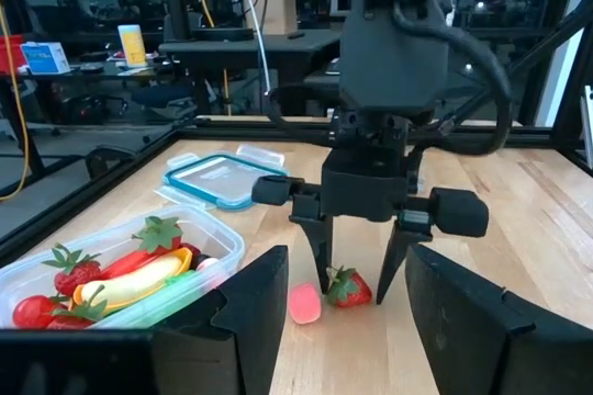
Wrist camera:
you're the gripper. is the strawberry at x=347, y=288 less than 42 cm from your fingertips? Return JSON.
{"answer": true}
